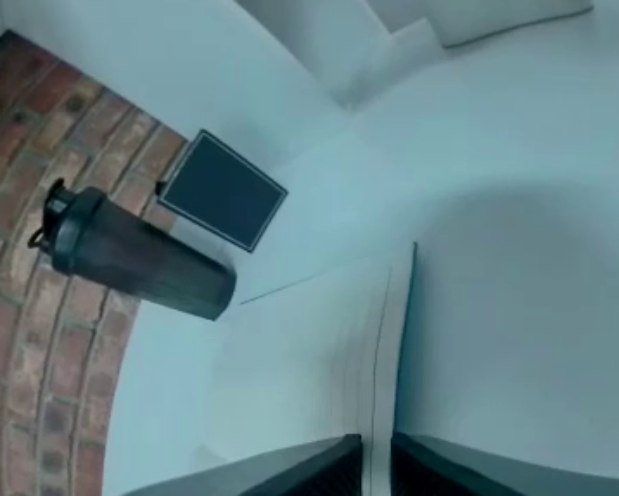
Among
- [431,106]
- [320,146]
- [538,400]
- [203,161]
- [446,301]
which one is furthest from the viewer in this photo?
[320,146]

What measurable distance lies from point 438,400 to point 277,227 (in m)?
0.241

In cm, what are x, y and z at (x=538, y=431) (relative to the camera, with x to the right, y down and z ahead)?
(9.5, 7.4, 6.5)

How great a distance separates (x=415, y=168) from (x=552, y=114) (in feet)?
0.356

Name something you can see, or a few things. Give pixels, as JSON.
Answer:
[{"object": "book", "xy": [393, 367]}]

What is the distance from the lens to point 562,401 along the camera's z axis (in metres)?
0.064

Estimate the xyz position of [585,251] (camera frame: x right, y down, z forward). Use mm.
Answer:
(131, -6, 85)

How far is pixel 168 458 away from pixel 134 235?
0.274 meters

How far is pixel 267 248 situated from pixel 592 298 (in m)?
0.281

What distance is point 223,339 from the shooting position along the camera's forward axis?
0.272m

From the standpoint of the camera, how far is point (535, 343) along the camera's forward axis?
85 mm

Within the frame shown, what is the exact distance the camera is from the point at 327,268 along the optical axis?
206mm

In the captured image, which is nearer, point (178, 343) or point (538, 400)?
point (538, 400)

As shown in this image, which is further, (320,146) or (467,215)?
(320,146)

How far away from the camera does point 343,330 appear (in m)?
0.160

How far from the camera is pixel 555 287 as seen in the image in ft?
0.292

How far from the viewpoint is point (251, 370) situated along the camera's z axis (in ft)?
0.673

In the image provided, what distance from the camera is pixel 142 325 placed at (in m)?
0.326
